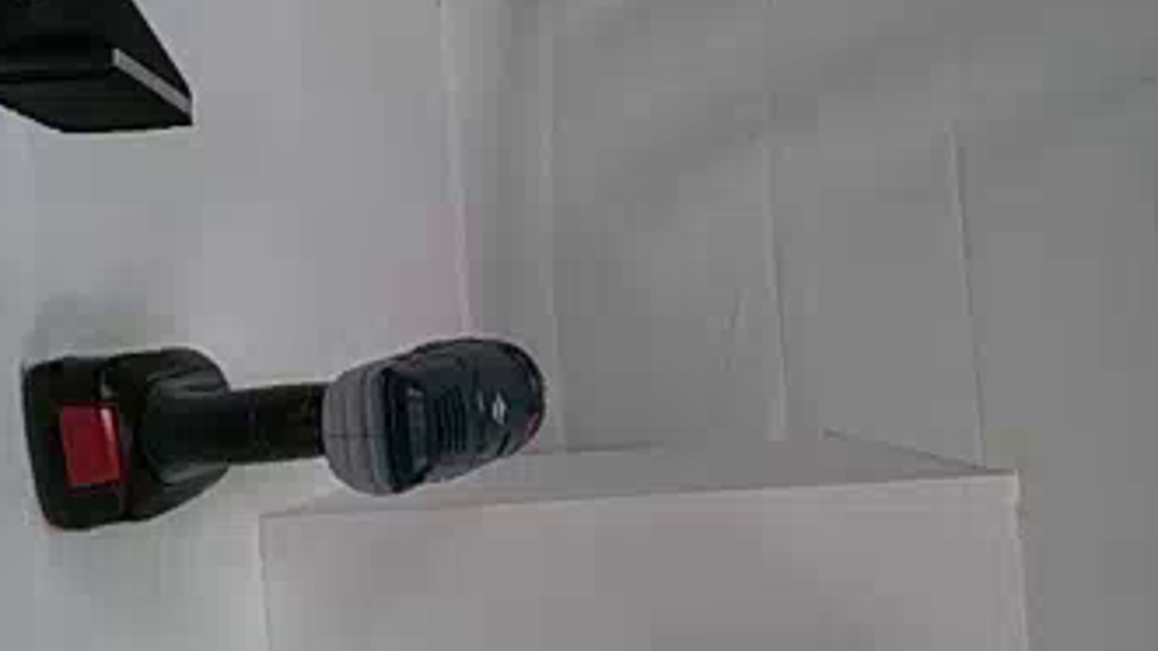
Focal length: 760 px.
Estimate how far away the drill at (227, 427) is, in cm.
27.6
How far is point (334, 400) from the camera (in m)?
0.235
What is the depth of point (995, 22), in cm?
91.8
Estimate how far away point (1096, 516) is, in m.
0.912
